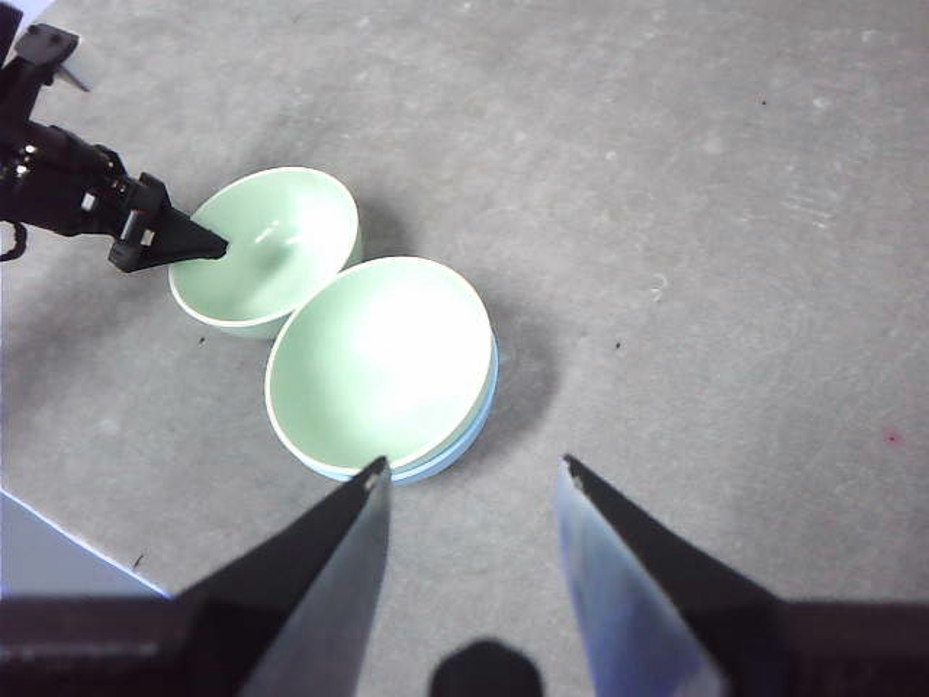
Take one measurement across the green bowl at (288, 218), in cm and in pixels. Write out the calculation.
Real size: about 13.8 cm
Edge pixels: (190, 314), (337, 180)
Size in pixels = sqrt((337 - 190)^2 + (314 - 180)^2) = 199 px
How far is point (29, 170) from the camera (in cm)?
36.8
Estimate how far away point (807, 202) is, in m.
0.45
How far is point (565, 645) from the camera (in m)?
0.34
